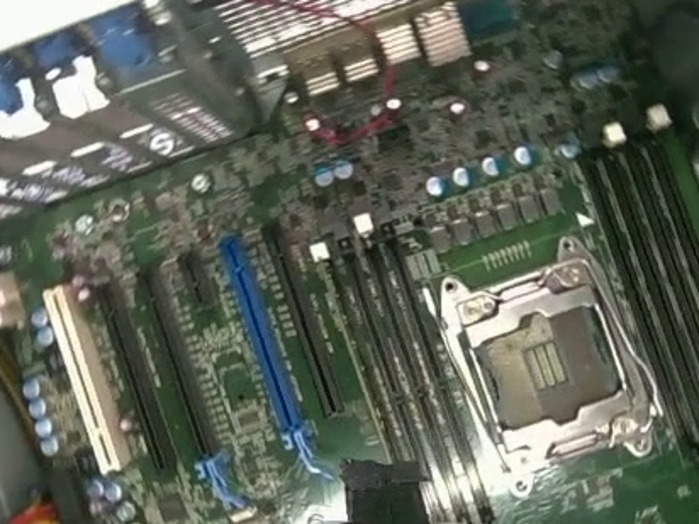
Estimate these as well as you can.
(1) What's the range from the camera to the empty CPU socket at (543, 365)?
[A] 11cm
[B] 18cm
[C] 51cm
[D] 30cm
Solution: D
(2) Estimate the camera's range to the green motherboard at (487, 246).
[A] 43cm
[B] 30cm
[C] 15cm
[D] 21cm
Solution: B
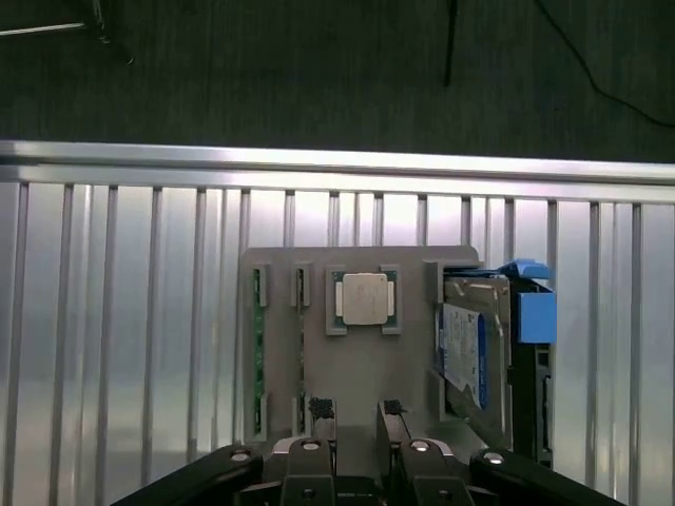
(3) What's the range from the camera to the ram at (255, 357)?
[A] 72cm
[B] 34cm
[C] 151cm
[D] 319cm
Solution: B
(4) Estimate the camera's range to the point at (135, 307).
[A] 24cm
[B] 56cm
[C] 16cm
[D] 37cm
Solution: D
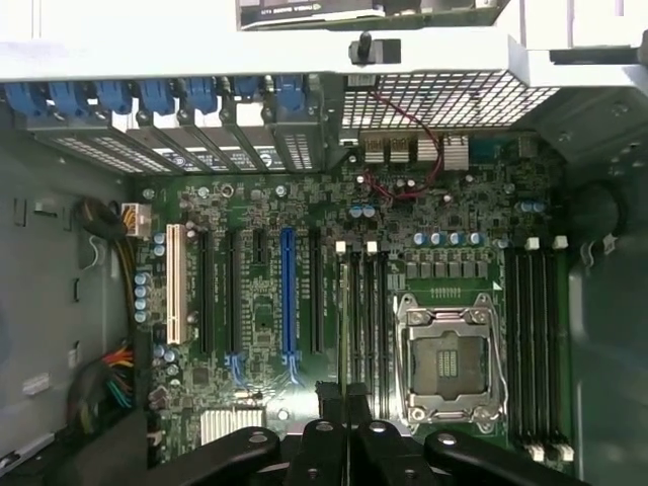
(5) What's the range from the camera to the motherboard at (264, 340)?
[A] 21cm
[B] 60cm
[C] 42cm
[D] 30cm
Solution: D
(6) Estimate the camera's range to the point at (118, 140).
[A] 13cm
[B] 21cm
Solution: B
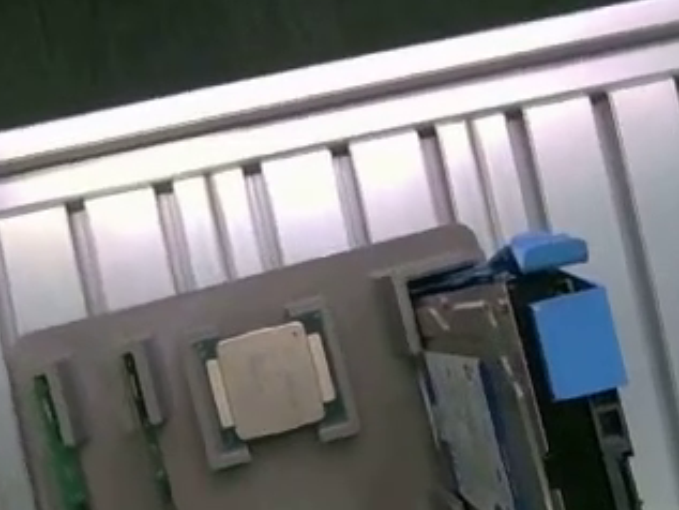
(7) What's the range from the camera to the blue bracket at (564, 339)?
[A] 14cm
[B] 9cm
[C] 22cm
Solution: C
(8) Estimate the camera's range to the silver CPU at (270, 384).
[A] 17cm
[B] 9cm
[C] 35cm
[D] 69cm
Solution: C
